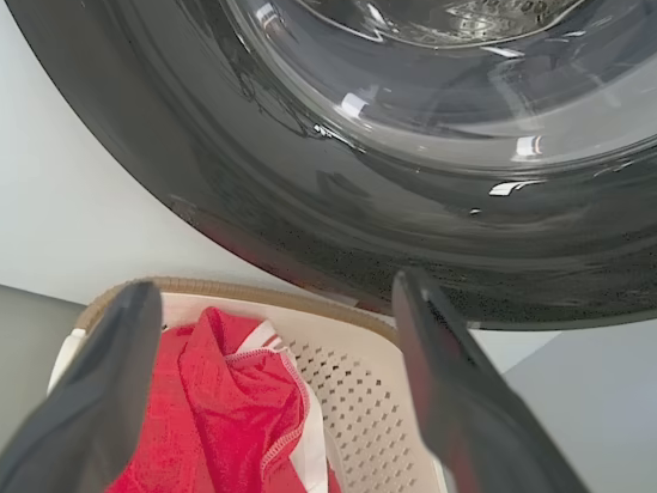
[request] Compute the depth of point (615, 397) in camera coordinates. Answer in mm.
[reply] roughly 774mm
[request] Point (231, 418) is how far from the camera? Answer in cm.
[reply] roughly 37.9cm
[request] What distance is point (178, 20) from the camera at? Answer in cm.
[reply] roughly 27.8cm
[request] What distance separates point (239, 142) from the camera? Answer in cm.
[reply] roughly 32.5cm
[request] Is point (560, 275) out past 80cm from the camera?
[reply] no
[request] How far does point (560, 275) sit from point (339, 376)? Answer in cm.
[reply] roughly 21.8cm
